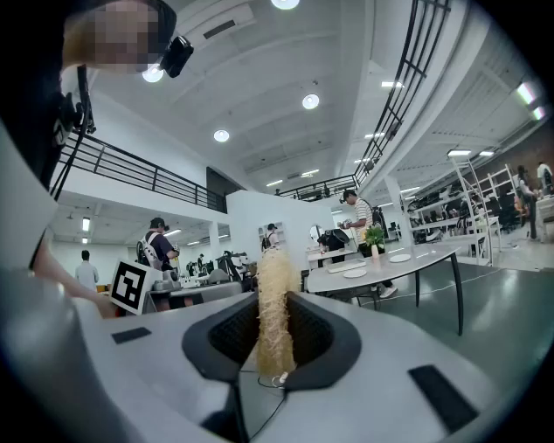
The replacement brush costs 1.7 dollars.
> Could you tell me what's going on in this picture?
A gripper holds a rough, tan, fibrous object in a large, bright indoor workspace where several people stand near tables and equipment.
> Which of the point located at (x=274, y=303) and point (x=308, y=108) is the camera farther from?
Point (x=308, y=108)
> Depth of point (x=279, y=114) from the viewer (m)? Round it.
3.8 metres
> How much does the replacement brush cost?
1.7 dollars
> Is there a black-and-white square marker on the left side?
Yes, there is.
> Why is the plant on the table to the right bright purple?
It isn't purple; it's green.
